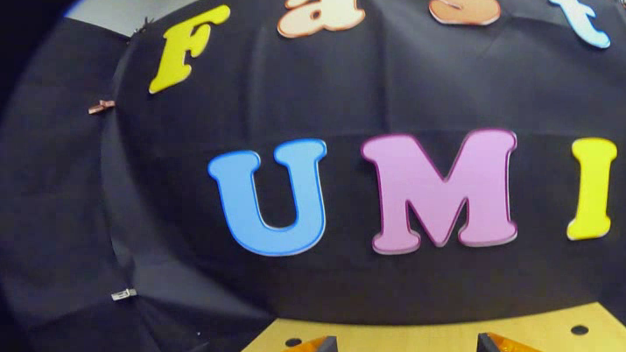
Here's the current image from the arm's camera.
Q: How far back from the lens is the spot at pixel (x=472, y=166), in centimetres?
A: 53.1 centimetres
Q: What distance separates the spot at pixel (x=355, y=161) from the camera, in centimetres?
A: 62.7 centimetres
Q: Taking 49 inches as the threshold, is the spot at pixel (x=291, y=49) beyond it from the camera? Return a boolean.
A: false
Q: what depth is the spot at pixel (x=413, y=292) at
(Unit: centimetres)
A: 62.0 centimetres
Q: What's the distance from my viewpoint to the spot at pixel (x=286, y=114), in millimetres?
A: 695 millimetres
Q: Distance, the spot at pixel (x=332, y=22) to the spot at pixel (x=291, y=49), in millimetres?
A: 136 millimetres
